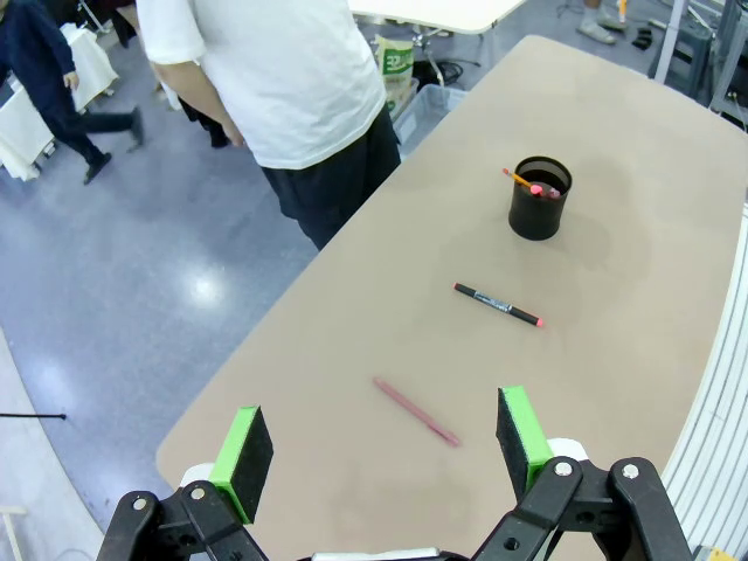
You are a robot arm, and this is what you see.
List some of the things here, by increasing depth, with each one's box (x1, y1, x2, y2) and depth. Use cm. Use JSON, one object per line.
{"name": "pink pen", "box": [373, 378, 460, 448], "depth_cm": 50.4}
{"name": "white table", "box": [158, 36, 748, 560], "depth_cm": 55.9}
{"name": "black marker", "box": [453, 283, 543, 327], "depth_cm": 56.7}
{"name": "black pen holder", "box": [508, 157, 573, 241], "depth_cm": 57.0}
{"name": "green and white bag", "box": [375, 35, 414, 117], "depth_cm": 170.9}
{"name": "clear plastic bin", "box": [394, 84, 468, 159], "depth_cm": 194.6}

